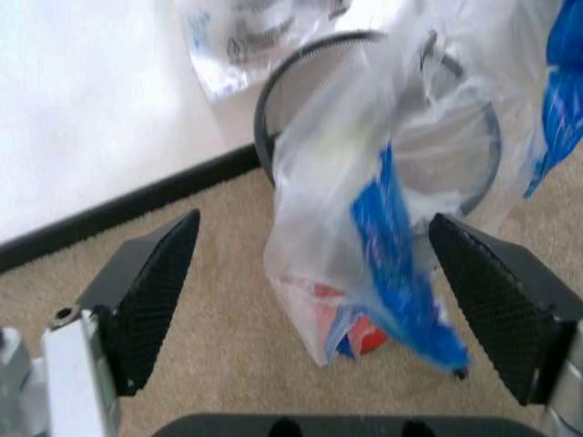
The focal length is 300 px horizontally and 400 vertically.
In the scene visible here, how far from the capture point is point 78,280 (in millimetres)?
545

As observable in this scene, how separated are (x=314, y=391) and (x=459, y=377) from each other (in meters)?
0.210

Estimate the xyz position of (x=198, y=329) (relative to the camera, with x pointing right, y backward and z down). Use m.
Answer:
(-0.151, -0.489, 0.136)

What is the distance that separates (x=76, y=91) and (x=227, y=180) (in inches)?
11.19

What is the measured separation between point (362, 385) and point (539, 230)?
383 millimetres

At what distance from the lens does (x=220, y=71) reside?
1.459 feet

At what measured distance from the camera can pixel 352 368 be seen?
1.452 feet

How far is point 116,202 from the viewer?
572 mm

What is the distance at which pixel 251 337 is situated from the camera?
47.6 centimetres

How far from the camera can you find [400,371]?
43.5cm

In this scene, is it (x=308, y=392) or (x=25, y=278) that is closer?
(x=308, y=392)

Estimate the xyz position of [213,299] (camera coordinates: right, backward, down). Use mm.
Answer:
(-131, -512, 103)

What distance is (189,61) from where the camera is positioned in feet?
1.550

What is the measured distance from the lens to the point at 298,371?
0.446 m

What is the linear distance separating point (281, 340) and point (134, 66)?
0.389 m

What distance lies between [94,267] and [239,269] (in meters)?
0.280

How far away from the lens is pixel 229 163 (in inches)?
24.21

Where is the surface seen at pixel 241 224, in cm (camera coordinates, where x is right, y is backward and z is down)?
(-9.3, -58.2, 0.6)

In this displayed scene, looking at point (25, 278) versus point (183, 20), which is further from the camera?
point (25, 278)

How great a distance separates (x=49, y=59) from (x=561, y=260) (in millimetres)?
816

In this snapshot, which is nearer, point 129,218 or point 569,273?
point 569,273
